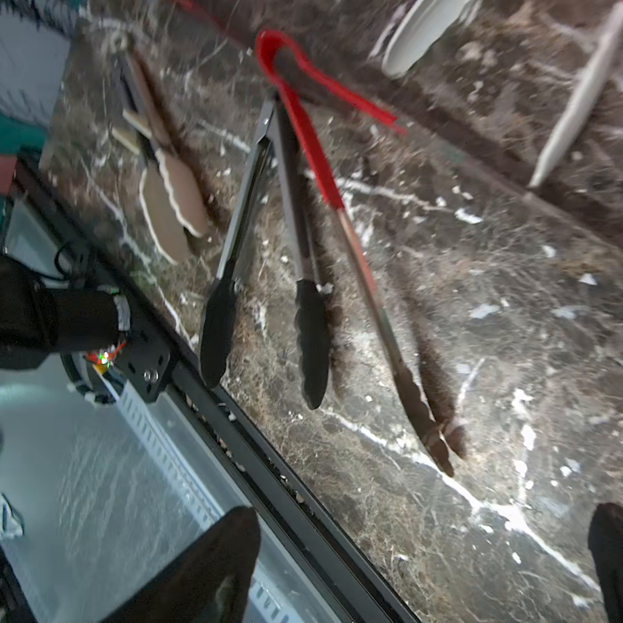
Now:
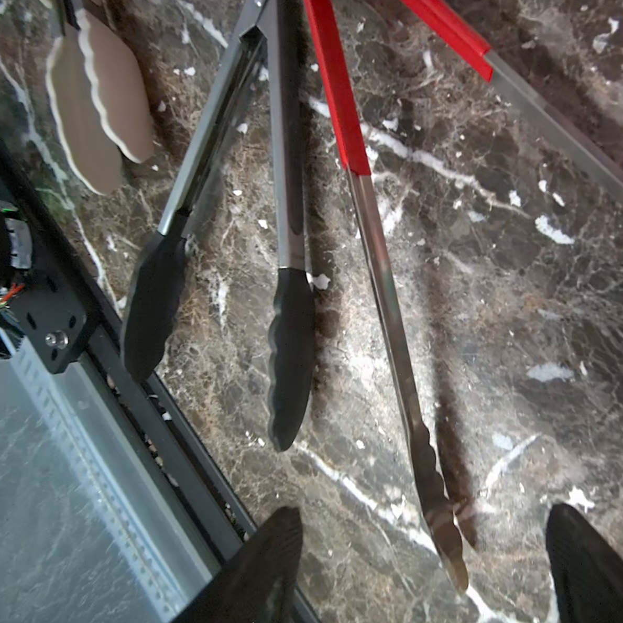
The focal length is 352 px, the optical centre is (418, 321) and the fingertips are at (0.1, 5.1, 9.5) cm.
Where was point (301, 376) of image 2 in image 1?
[320, 353]
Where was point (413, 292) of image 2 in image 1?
[388, 279]
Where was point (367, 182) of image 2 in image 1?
[344, 211]
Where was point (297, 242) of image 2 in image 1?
[307, 262]
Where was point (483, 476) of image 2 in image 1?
[455, 397]
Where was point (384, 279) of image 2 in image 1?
[363, 271]
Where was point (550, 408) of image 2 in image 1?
[489, 335]
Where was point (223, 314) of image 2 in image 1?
[264, 328]
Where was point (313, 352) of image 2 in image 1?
[328, 339]
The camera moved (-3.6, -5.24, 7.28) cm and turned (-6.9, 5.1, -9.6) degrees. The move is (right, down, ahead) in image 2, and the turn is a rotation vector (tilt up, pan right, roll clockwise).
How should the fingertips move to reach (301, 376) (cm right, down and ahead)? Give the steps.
Match in image 1: (320, 353)
Lens distortion: small
Corrected for the turn = (320, 353) rotated by (6.9, -5.1, 9.6) degrees = (285, 291)
Shift in y = 291 − 376 = -85 px
Pixels from centre = 291 − 321 = -30 px
Depth = (focal length × move down − pixels from centre × move ahead) ÷ shift = (352 × (-5.24) − (-30) × 7.28) ÷ (-85) = (-1844.48 − (-218.4)) ÷ (-85) = -1626.08 ÷ (-85) = 19.1 cm
Right of the camera ≈ -6.3 cm
Down from the camera ≈ 2.8 cm
From the fingertips = (right, down, depth) − fingertips = (-6.3, 2.8, 19.1) − (0.1, 5.1, 9.5) = (-6.4, -2.3, 9.6) cm
Is that point where the fingertips would close? no
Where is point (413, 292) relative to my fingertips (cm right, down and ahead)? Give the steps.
Match in image 1: (388, 279)
Lens distortion: small
Corrected for the turn = (388, 279) rotated by (6.9, -5.1, 9.6) degrees = (367, 227)
Shift in y = 227 − 292 = -65 px
Pixels from centre = 227 − 321 = -94 px
Depth = (focal length × move down − pixels from centre × move ahead) ÷ shift = (352 × (-5.24) − (-94) × 7.28) ÷ (-65) = (-1844.48 − (-684.32)) ÷ (-65) = -1160.16 ÷ (-65) = 17.8 cm
Right of the camera = (x − centre x) × depth ÷ focal length = (413 − 418) × 17.8 ÷ 352 = -0.3 cm
Down from the camera = (y − centre y) × depth ÷ focal length = (292 − 321) × 17.8 ÷ 352 = -1.5 cm
From the fingertips = (right, down, depth) − fingertips = (-0.3, -1.5, 17.8) − (0.1, 5.1, 9.5) = (-0.4, -6.6, 8.3) cm
Is that point where the fingertips would close? no
